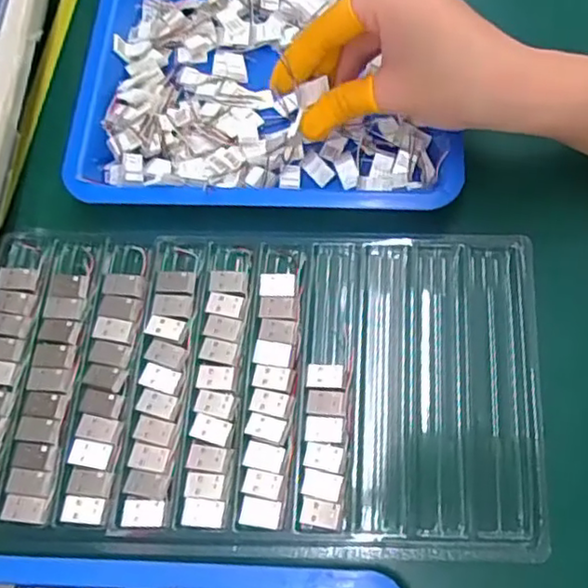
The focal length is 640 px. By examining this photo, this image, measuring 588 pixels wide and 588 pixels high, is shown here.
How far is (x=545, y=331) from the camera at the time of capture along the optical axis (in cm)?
31.6

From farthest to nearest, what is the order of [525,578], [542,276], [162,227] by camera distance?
[162,227] → [542,276] → [525,578]

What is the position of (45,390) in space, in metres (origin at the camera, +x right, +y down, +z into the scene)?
(-0.122, 0.048, 0.344)

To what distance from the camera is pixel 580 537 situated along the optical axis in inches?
11.36

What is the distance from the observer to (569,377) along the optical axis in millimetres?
310

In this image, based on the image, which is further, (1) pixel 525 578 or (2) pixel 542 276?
(2) pixel 542 276

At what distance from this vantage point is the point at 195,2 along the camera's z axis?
414mm

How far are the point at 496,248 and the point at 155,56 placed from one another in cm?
23.5

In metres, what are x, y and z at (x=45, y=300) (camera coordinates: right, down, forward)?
(-0.129, 0.003, 0.361)

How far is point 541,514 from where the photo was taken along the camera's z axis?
29.3 centimetres

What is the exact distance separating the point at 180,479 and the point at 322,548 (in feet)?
0.247

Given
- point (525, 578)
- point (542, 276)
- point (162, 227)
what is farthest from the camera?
point (162, 227)

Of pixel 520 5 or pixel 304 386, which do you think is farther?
pixel 520 5

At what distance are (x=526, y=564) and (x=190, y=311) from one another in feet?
0.688

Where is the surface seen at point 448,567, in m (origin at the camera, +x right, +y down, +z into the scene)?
(0.074, 0.129, 0.296)

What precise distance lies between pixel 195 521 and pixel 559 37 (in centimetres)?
36.7

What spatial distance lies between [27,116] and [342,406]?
0.251m

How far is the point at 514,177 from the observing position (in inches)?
13.94

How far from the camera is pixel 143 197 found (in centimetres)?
35.5

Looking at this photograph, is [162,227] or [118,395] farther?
[162,227]

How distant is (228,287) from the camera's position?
34.8cm

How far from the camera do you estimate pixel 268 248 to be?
35.5cm

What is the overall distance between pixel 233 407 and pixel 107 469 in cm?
6.6
